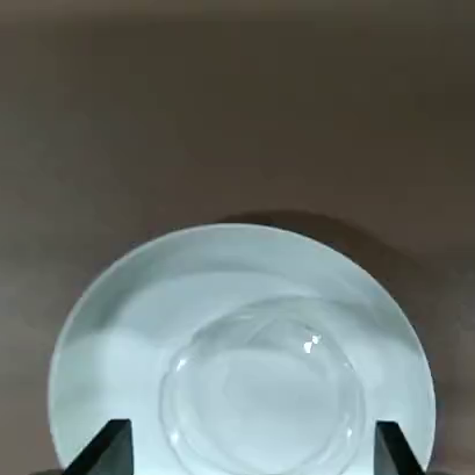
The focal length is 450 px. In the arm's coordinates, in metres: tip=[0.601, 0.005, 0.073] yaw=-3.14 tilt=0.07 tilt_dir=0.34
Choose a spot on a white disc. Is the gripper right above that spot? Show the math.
White disc: pixel (243, 389)
Where the gripper would land: (275, 364)
Offset right in the picture ≈ -0.016 m
Offset up in the picture ≈ -0.014 m
Picture right, in the arm's axes = (cos(yaw), sin(yaw)) = (cos(-3.14), sin(-3.14)) = (-1.000, -0.002)
Picture up, in the arm's axes = (-sin(yaw), cos(yaw)) = (0.002, -1.000)
Move = offset right × picture right + offset up × picture up = -0.016 × (-1.000, -0.002) + (-0.014) × (0.002, -1.000) = (0.016, 0.014) m
Target = tip + move = (0.601, 0.005) + (0.016, 0.014) = (0.617, 0.019) m
Length of the move = √(0.016² + 0.014²) = 0.021 m
Lined up (within 0.02 m)? 0.021 ≥ 0.02, so no
